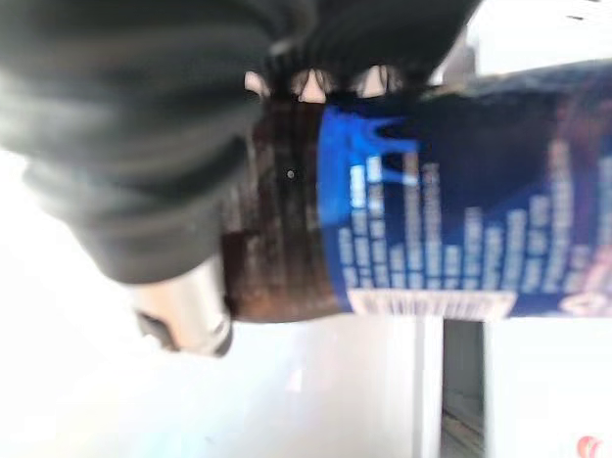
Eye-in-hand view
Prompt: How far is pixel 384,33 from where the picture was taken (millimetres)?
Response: 69 millimetres.

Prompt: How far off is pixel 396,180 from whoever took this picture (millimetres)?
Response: 75 millimetres.

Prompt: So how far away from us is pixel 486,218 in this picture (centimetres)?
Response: 7.2 centimetres.

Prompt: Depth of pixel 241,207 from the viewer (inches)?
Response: 3.4 inches.

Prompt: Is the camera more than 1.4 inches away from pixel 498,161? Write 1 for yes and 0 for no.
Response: 1

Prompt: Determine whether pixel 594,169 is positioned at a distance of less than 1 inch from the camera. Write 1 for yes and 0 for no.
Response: 0

